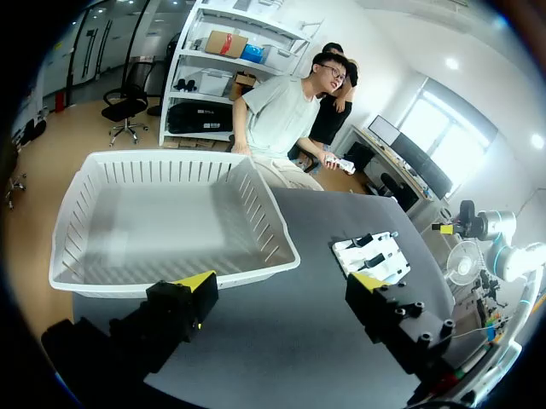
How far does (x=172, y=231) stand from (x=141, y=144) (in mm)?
1805

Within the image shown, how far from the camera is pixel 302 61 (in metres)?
1.316

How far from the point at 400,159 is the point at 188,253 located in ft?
9.587

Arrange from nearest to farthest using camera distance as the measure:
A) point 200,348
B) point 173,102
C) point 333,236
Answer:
point 200,348 < point 333,236 < point 173,102

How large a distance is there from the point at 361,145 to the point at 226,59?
2.505 m

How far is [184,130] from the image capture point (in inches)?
58.17

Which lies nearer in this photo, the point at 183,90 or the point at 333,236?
the point at 333,236

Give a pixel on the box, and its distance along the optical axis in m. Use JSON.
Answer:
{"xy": [273, 235], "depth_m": 0.272}

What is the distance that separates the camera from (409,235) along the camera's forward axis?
629 millimetres

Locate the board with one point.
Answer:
(375, 256)

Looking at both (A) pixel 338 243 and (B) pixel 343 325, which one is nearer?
(B) pixel 343 325

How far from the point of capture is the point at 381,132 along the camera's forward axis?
2.480m

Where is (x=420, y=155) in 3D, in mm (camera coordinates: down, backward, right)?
(-768, -1942, 2018)

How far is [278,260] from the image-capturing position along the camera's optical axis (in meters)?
0.258

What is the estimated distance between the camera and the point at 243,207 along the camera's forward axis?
34.6 cm

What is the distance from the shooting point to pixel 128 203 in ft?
0.774

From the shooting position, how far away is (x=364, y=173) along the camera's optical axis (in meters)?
2.937

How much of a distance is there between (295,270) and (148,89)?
3158 millimetres

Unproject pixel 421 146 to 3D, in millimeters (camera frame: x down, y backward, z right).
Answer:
(-1033, -2194, 2365)
